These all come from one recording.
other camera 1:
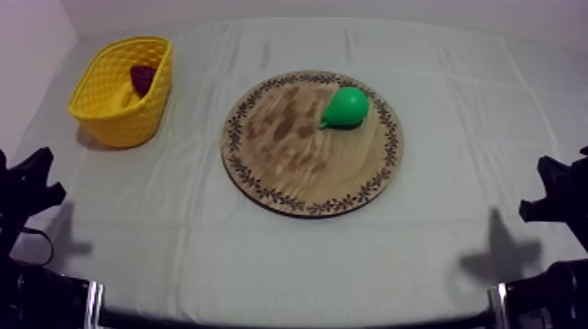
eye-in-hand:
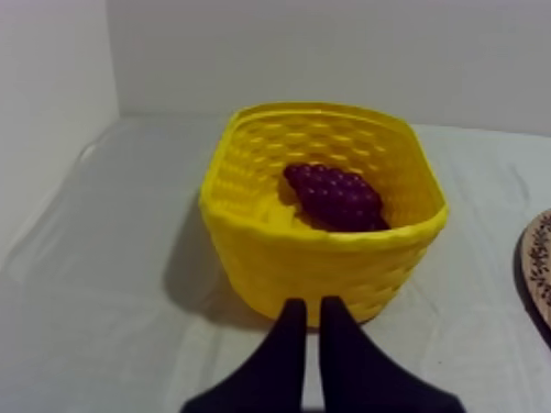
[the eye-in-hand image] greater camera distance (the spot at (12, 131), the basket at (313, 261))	the spot at (12, 131)
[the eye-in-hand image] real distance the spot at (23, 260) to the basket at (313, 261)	34.8 centimeters
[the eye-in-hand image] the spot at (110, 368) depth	31.2 centimeters
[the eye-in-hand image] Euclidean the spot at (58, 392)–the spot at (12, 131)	31.0 centimeters
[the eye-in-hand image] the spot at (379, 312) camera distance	35.2 centimeters
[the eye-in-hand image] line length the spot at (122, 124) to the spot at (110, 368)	49.4 centimeters
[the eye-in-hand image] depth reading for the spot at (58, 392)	28.9 centimeters
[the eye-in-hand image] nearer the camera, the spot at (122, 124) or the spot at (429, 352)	the spot at (429, 352)
